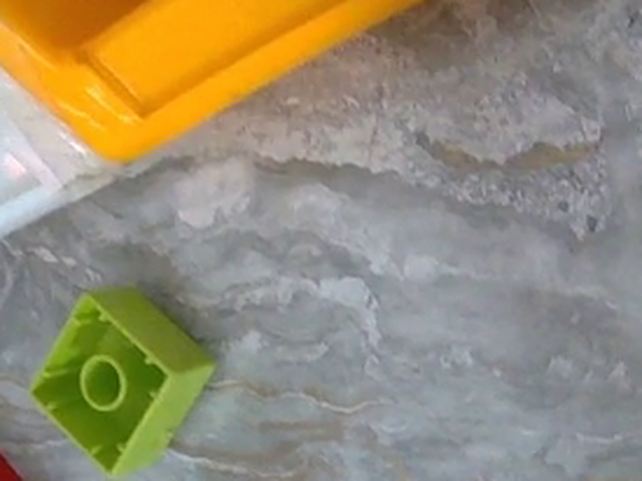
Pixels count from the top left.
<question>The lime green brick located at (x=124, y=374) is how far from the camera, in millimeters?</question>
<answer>Somewhere near 212 millimeters.</answer>
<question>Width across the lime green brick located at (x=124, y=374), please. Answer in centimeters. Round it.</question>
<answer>Maybe 4 centimeters.</answer>
